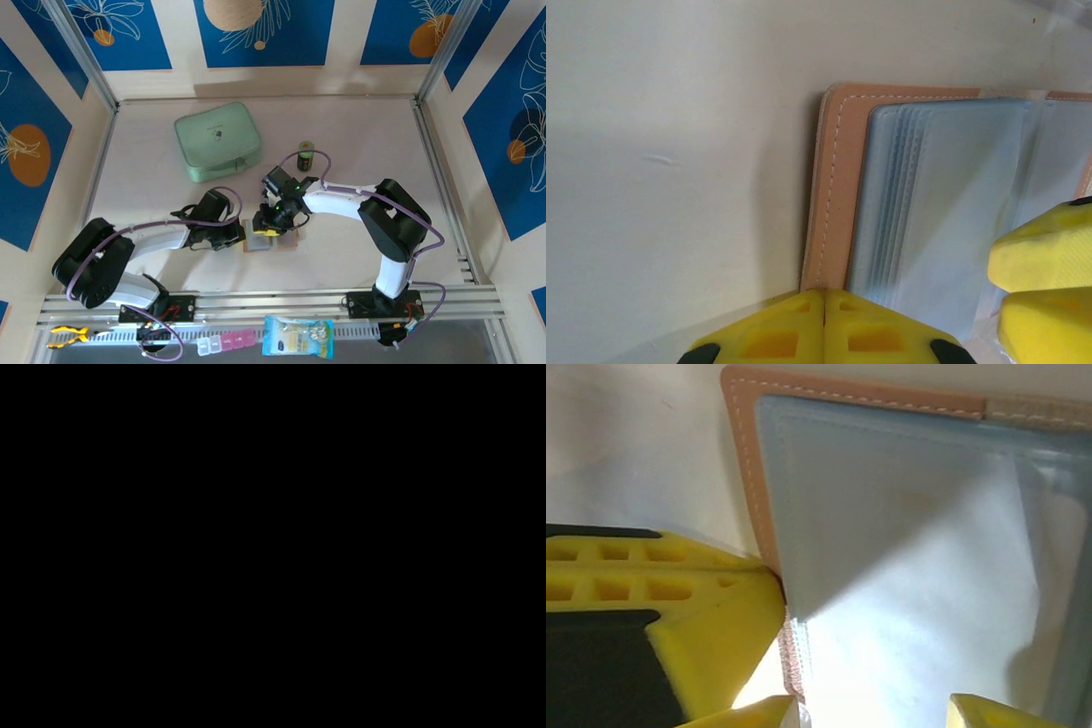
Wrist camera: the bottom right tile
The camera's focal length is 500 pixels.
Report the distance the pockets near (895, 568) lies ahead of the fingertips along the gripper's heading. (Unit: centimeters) 1.3 centimeters more.
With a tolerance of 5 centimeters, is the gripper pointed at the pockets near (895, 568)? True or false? true
